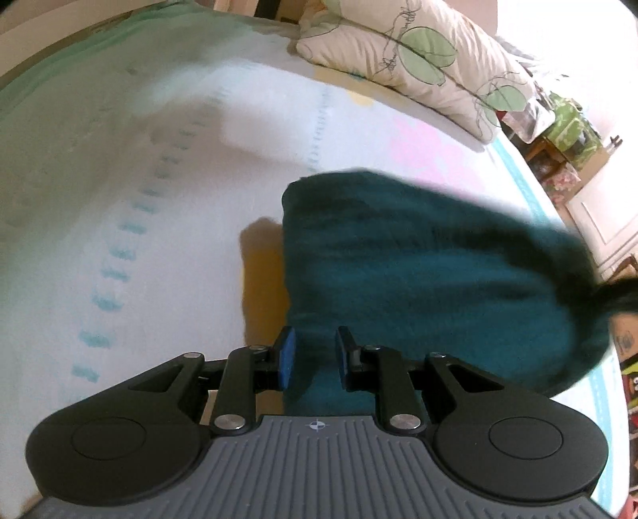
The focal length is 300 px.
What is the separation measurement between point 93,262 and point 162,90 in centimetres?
28.6

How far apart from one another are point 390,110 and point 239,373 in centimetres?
57.4

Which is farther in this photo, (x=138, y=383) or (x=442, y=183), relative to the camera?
(x=442, y=183)

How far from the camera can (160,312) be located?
18.3 cm

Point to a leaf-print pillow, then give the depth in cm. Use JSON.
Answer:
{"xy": [406, 56], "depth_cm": 54.1}

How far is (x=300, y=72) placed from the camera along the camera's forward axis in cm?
49.4

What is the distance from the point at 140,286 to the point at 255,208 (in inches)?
4.86

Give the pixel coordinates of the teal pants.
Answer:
(418, 280)

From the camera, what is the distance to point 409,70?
1.840 feet

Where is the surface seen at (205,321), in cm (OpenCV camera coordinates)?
(-7.7, 4.1, 19.2)

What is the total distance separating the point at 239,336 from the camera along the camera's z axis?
0.195 metres

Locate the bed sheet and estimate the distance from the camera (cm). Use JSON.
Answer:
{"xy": [159, 180], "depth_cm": 24.4}

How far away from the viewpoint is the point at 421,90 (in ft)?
1.934

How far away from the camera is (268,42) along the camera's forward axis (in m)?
0.566

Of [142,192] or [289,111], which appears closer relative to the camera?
[142,192]

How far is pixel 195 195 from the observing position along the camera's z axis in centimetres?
24.9

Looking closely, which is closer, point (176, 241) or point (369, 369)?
point (369, 369)

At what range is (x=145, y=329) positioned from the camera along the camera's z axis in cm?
17.2

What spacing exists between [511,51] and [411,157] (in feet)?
5.183

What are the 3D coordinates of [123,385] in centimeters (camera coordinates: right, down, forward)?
(-5.5, 3.5, 6.6)
